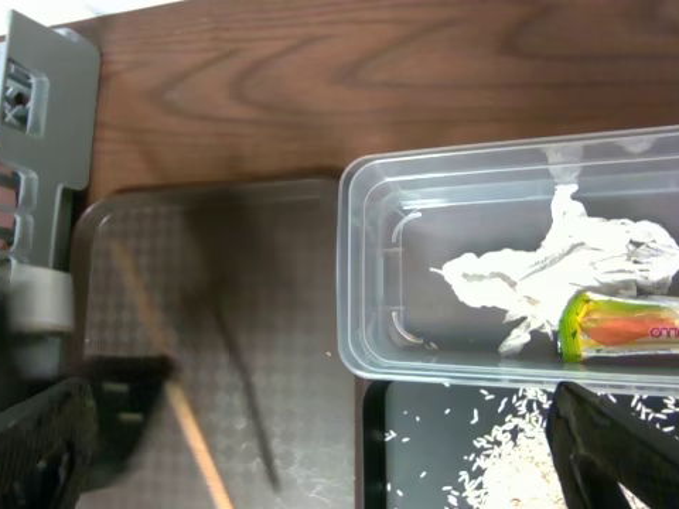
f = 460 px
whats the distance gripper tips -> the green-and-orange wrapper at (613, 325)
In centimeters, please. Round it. about 27 cm
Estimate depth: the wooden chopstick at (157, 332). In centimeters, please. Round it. about 42 cm
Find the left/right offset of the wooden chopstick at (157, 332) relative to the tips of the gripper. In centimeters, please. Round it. left: 15 cm
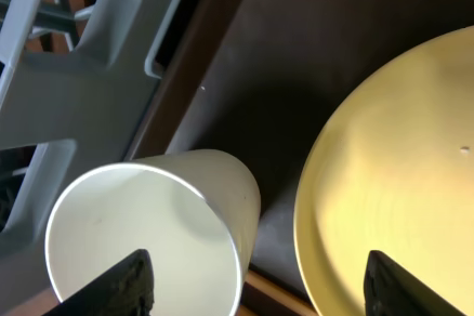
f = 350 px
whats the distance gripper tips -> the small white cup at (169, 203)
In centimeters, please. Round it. about 11 cm
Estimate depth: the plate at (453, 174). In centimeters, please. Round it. about 17 cm
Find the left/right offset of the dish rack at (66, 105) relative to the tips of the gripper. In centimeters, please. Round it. left: 7 cm
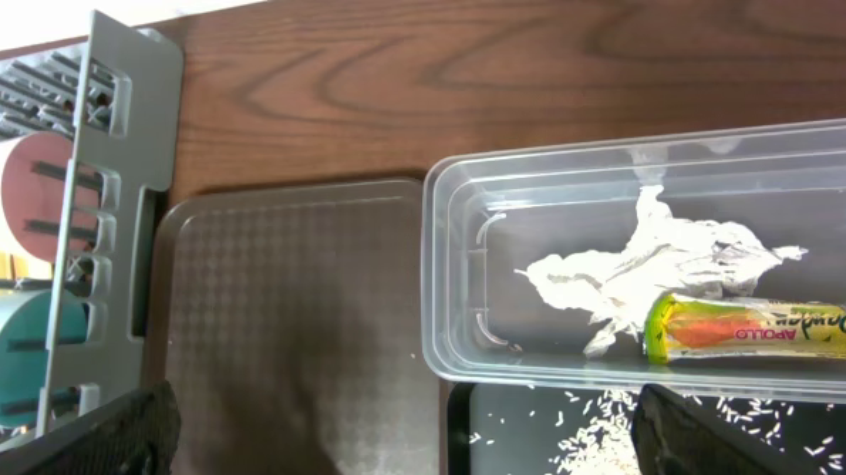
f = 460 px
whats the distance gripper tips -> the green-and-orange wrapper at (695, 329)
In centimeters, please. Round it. about 27 cm
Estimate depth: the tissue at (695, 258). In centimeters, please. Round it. about 30 cm
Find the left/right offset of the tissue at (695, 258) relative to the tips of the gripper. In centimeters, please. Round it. right: 19 cm
